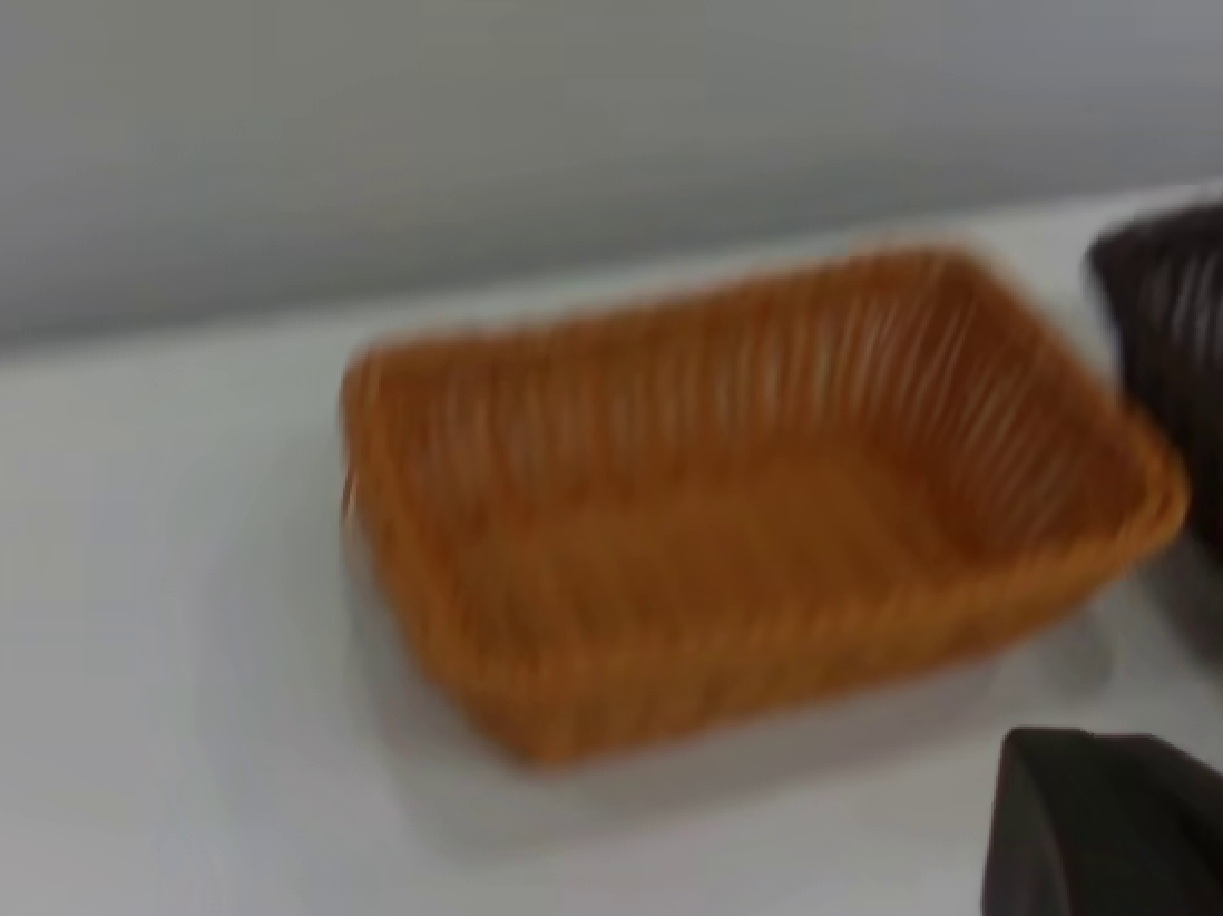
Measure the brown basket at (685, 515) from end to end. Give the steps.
True size ≈ 28.3 cm
Edge pixels: (378, 572), (1146, 427)
Size in pixels = √((1146 − 378)² + (572 − 427)²) = 782 px
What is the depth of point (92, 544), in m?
0.611
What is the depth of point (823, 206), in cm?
82.2
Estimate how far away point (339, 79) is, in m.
0.688
